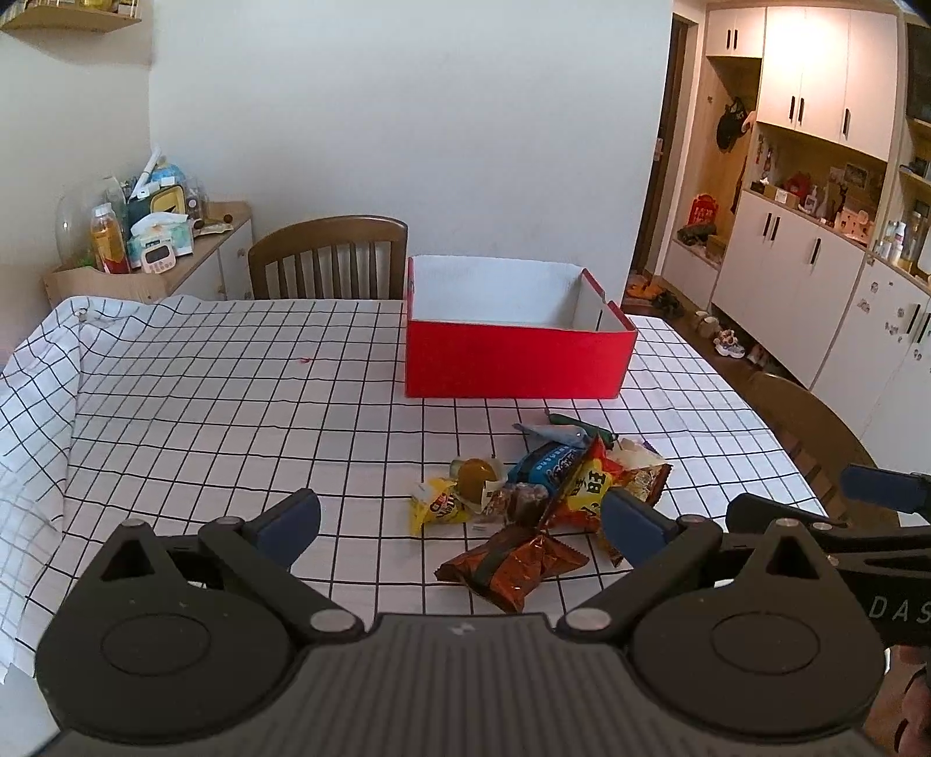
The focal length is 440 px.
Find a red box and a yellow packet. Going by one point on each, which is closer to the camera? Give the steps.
Red box: pixel (493, 326), depth: about 47.2 cm
Yellow packet: pixel (434, 503), depth: about 36.5 cm
Comparison: 36.5 < 47.2
Answer: yellow packet
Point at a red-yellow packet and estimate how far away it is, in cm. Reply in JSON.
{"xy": [580, 505], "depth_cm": 35.4}
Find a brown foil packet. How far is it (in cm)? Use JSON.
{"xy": [518, 558], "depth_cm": 30.7}
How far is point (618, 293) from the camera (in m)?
1.525
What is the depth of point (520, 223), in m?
1.326
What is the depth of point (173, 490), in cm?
37.3
